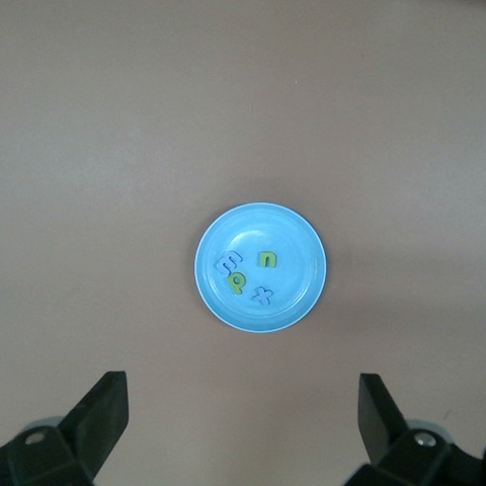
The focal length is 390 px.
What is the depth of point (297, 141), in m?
0.608
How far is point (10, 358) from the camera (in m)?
0.617
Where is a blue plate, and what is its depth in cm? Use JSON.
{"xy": [260, 265], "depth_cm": 61.6}
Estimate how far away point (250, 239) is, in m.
0.612
